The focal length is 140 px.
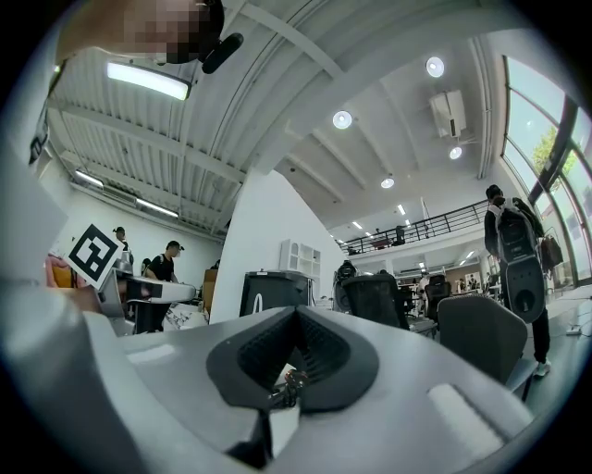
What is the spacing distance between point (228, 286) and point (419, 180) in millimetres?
7743

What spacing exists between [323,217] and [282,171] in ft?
10.588

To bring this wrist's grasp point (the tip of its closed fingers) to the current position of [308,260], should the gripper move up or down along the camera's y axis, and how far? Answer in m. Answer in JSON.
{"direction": "down", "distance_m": 0.463}

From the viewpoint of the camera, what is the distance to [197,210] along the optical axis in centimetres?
306.7

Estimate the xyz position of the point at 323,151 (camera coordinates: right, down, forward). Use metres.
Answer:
(1.049, -3.425, 5.079)

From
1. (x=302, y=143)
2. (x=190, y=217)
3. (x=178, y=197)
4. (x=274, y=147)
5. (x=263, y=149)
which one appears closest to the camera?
(x=274, y=147)

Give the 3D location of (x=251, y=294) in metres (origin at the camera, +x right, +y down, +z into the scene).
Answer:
(-0.435, 0.552, 1.233)

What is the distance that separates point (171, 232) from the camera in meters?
3.293

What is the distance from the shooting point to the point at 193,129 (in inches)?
52.83

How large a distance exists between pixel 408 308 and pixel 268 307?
5.629 meters

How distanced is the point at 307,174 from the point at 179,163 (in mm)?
5087

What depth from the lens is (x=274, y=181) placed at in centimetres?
322.0

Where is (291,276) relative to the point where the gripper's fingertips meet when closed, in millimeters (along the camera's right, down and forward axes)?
(-39, 288, 1063)

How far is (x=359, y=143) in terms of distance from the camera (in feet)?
14.997

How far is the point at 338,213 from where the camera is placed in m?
7.128

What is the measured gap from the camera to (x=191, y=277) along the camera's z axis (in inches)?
132.07

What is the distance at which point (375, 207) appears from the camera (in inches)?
239.34

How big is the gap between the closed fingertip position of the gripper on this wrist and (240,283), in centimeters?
138.1

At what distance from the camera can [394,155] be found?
14.984 feet

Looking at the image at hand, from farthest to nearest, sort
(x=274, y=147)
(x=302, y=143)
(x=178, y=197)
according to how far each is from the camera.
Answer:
(x=302, y=143) → (x=178, y=197) → (x=274, y=147)

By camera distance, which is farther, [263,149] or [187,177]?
[187,177]

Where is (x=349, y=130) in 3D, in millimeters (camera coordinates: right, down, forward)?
(1867, -3791, 4163)

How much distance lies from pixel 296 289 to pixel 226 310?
27.96 inches

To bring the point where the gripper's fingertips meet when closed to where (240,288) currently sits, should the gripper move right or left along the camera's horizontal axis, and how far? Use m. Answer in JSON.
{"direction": "left", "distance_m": 0.551}

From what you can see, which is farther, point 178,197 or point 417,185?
point 417,185

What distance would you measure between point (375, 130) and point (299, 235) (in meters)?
4.681
